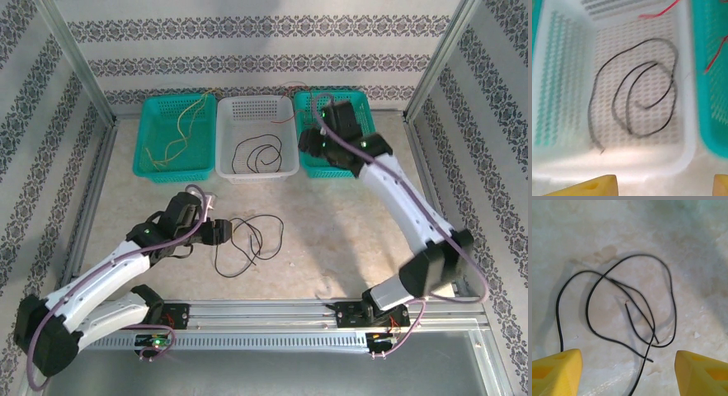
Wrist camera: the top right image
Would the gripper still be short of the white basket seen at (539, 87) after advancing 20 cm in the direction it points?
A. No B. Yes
B.
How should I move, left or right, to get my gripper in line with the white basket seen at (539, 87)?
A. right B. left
B.
